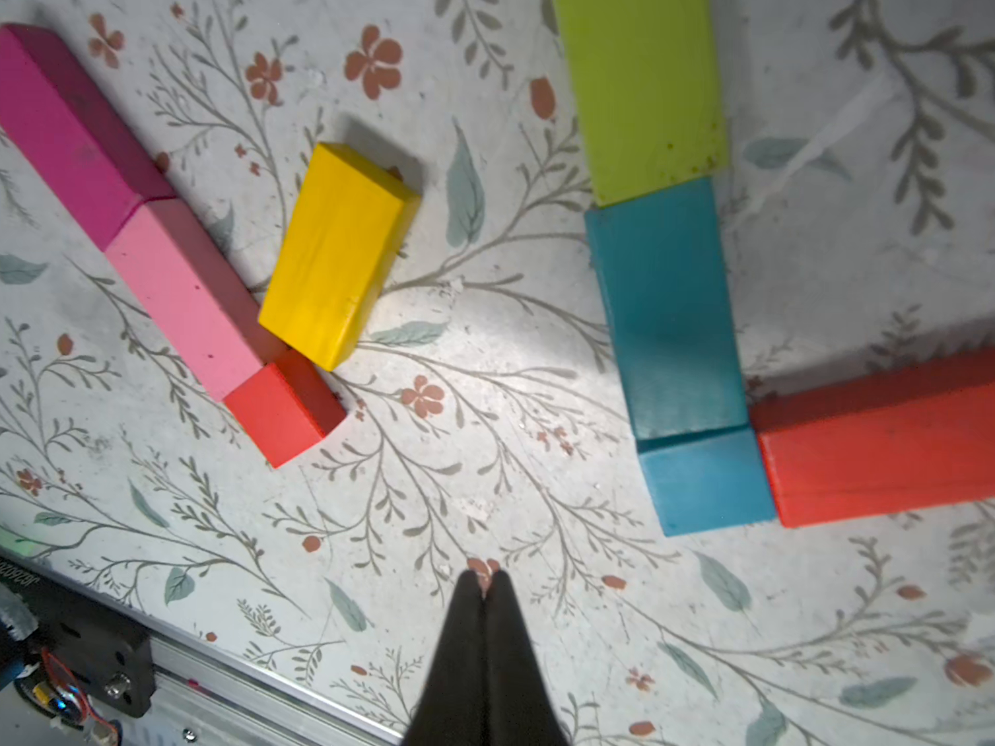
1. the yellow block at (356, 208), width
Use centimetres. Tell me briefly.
Close to 3 cm.
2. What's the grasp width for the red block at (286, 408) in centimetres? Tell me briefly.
The red block at (286, 408): about 3 cm.
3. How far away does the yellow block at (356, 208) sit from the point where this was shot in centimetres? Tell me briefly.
Approximately 12 cm.
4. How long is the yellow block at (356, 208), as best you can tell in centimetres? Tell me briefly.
6 cm.
